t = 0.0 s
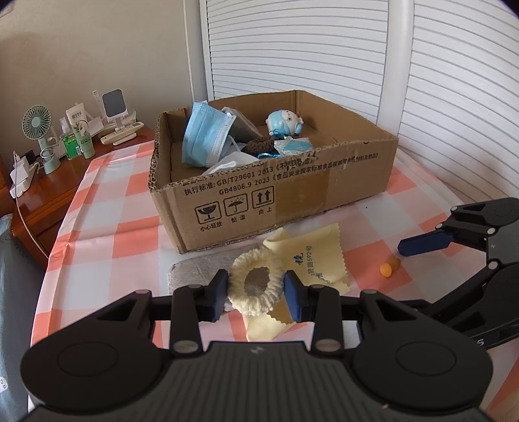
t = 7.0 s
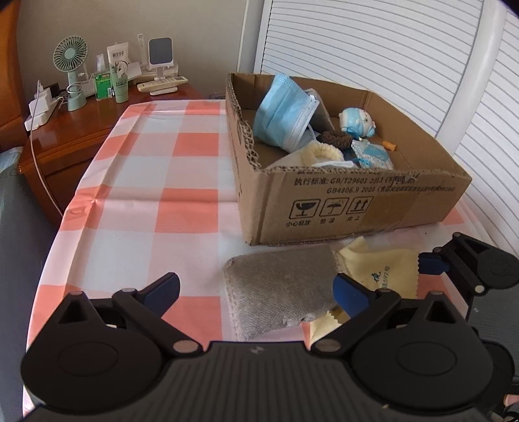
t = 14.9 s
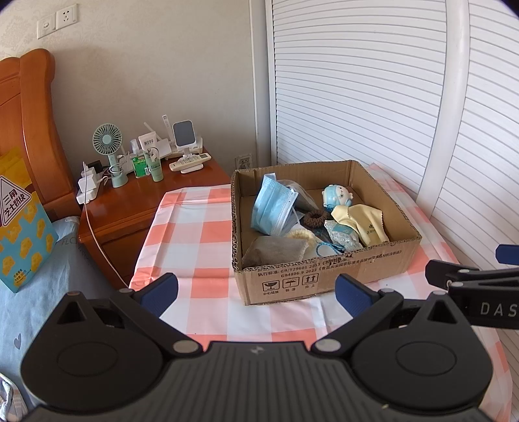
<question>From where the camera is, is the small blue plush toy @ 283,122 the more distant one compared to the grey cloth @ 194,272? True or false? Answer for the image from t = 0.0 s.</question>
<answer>True.</answer>
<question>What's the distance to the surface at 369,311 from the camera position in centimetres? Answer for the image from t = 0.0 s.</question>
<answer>Roughly 8 centimetres.</answer>
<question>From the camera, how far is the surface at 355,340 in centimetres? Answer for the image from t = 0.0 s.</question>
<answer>15 centimetres, roughly.</answer>
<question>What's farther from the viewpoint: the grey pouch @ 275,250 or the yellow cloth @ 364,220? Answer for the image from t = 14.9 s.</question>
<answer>The yellow cloth is further away.</answer>
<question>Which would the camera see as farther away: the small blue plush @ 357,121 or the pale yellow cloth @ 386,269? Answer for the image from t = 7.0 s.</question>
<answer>The small blue plush, it's more distant.</answer>
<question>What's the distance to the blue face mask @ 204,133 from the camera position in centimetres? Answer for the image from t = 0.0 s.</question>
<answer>I'd estimate 29 centimetres.</answer>
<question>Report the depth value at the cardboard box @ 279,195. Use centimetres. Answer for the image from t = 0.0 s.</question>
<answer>21 centimetres.</answer>
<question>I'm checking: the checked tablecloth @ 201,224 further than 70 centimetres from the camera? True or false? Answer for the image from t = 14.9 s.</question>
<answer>False.</answer>
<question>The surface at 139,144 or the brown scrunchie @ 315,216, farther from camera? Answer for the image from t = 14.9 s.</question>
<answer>Looks like the surface at 139,144.</answer>
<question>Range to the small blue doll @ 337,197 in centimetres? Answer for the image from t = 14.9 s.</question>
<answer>Depth: 40 centimetres.</answer>
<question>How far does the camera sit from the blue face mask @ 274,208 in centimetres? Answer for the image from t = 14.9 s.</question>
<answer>I'd say 38 centimetres.</answer>
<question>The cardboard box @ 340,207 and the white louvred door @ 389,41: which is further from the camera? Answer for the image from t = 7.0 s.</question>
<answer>That would be the white louvred door.</answer>
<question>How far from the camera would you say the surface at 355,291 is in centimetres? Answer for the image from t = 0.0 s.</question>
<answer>The camera is 18 centimetres from the surface at 355,291.</answer>
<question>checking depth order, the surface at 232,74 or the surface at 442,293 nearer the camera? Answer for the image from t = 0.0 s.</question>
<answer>Going with the surface at 442,293.</answer>
